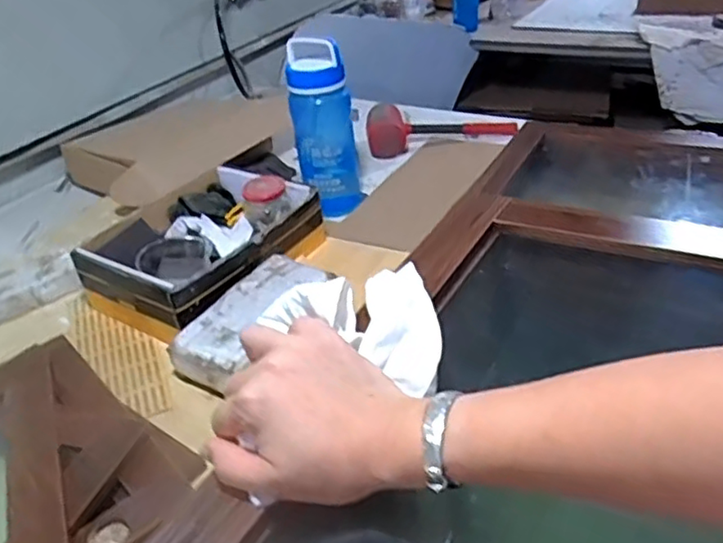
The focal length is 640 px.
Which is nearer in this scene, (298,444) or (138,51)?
(298,444)

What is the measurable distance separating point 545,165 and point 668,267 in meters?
0.56

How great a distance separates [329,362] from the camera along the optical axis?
367 millimetres

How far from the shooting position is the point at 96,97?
5.104 ft

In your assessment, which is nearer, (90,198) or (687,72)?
(90,198)

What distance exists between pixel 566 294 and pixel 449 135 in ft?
2.81

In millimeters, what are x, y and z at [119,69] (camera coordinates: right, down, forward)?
(-591, -495, 1574)

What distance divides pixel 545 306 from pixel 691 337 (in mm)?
112

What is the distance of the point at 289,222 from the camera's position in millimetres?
927

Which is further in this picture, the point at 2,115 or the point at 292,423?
the point at 2,115

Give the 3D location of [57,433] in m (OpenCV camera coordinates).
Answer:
(-0.304, 0.163, 0.645)

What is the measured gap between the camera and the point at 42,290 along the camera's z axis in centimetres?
94.9

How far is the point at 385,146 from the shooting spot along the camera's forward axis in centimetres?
129.1

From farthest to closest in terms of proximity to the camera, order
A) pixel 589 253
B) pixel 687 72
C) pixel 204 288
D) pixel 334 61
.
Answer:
pixel 687 72 > pixel 334 61 > pixel 204 288 > pixel 589 253

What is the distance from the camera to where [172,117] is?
1.35 m

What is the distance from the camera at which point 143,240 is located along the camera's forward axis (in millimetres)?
920

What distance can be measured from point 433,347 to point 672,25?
71.01 inches

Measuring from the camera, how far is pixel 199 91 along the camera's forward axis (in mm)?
1694

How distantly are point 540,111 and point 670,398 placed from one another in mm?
2034

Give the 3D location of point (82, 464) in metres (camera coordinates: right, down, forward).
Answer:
(-0.269, 0.186, 0.619)

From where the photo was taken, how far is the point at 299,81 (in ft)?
3.37

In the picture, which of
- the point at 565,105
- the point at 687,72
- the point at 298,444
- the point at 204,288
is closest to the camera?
the point at 298,444

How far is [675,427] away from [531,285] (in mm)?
306
